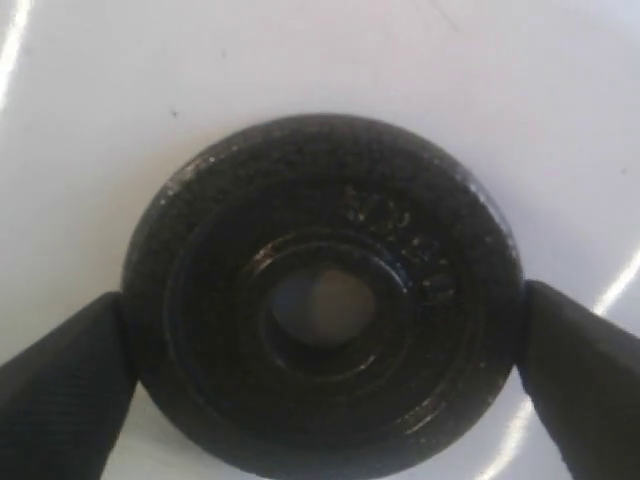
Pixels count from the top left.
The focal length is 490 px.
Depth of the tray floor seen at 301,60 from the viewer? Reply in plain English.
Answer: I'd say 0.121 metres.
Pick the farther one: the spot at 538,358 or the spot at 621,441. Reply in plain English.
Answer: The spot at 538,358 is the more distant one.
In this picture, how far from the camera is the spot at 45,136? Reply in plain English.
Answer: The camera is 0.126 metres from the spot at 45,136.
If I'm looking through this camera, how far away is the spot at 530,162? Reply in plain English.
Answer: Looks like 0.129 metres.
